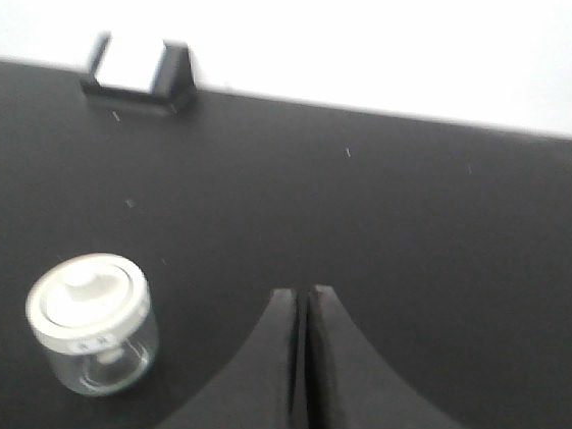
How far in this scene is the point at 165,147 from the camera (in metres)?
0.678

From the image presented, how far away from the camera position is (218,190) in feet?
1.971

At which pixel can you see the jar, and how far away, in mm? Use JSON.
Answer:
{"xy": [91, 323], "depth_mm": 349}

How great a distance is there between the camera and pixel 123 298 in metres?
0.365

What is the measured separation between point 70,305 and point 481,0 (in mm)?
584

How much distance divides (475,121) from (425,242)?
291mm

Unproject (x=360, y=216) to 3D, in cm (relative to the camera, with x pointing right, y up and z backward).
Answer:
(8.3, -0.3, -55.9)

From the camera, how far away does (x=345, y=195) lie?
1.939ft

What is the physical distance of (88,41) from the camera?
83.5cm

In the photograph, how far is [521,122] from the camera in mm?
711

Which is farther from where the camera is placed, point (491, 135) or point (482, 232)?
point (491, 135)

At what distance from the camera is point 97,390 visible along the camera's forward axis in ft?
1.258

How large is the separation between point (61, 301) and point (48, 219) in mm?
233

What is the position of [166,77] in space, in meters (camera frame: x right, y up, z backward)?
(-0.179, 0.206, -0.757)

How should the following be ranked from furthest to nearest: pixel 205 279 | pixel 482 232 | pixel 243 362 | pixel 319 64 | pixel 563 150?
pixel 319 64 > pixel 563 150 > pixel 482 232 > pixel 205 279 > pixel 243 362

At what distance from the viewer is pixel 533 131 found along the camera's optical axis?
0.703m

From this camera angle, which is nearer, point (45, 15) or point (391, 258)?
point (391, 258)

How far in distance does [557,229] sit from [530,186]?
0.078m
